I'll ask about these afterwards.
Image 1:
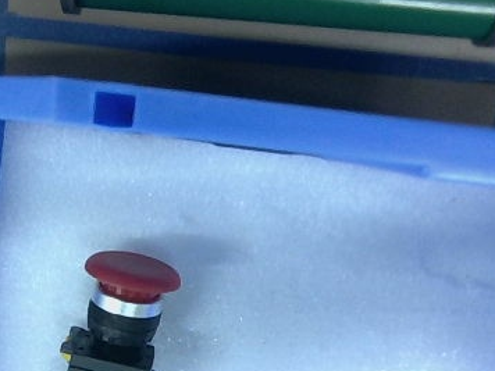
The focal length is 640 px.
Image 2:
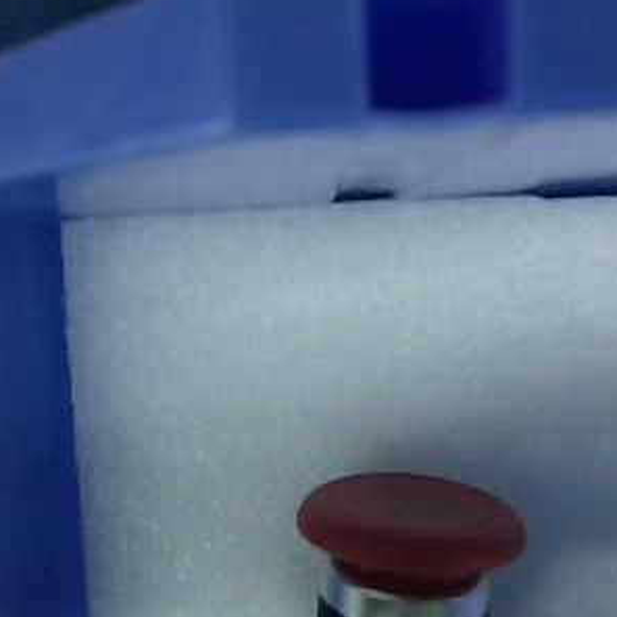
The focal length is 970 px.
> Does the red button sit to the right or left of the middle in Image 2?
right
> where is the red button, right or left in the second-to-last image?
left
